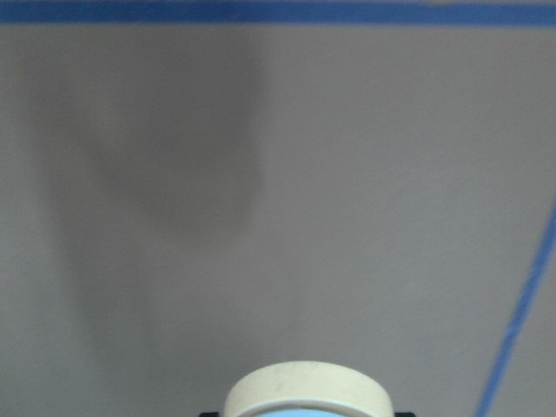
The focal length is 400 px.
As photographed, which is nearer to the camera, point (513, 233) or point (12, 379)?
point (513, 233)

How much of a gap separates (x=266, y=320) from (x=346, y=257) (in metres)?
0.069

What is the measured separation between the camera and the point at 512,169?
0.226 meters

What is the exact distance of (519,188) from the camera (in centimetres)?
23.2

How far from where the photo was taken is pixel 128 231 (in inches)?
9.43

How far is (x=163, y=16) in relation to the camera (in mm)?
192

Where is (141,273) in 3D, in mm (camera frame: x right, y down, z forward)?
(-85, 39, 250)

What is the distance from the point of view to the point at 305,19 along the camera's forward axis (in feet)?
0.632

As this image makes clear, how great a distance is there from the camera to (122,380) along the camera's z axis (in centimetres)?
28.5

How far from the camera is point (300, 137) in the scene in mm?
215

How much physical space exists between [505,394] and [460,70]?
0.801 ft

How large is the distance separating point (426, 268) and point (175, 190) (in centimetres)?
16.1

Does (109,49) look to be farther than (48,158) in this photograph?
No

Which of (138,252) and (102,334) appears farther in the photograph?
(102,334)

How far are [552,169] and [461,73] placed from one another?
0.082 metres

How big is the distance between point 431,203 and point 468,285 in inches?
2.66

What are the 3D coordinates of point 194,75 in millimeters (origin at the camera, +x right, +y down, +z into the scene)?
(-42, -67, 200)

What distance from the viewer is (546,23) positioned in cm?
19.4

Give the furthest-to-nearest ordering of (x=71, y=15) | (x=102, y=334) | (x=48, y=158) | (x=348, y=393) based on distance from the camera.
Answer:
(x=102, y=334) → (x=48, y=158) → (x=71, y=15) → (x=348, y=393)

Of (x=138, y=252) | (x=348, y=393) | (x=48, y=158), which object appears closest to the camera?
(x=348, y=393)

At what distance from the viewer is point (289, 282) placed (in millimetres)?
256

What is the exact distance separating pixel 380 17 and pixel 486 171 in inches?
4.07

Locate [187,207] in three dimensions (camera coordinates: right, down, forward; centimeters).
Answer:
(-5.2, -0.2, 23.2)
